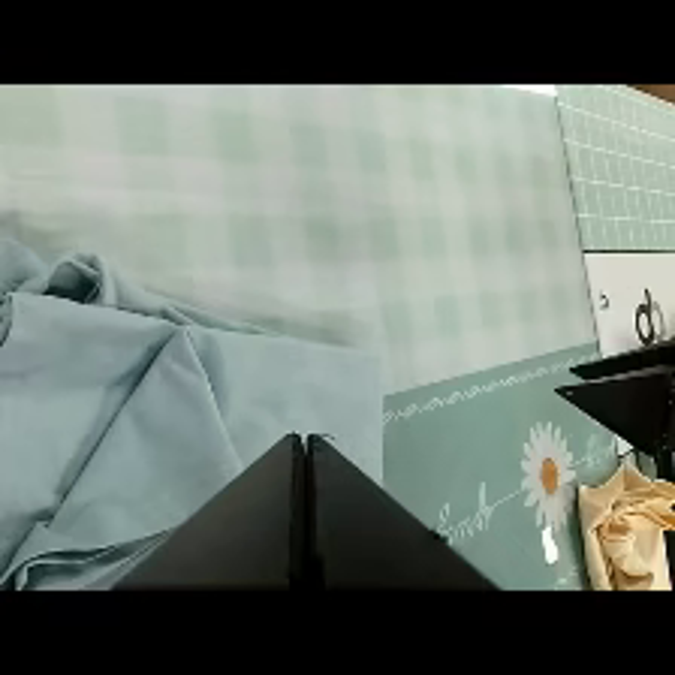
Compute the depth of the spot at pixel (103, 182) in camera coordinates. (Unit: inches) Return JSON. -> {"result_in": 17.7}
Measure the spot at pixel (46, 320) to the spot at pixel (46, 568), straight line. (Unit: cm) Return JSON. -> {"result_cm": 13.7}
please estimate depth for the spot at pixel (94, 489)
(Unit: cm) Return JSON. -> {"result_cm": 42.1}
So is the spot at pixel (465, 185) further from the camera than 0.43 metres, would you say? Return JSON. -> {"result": true}
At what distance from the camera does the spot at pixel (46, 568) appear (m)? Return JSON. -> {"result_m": 0.396}
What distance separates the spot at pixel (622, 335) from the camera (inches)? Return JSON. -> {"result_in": 37.6}
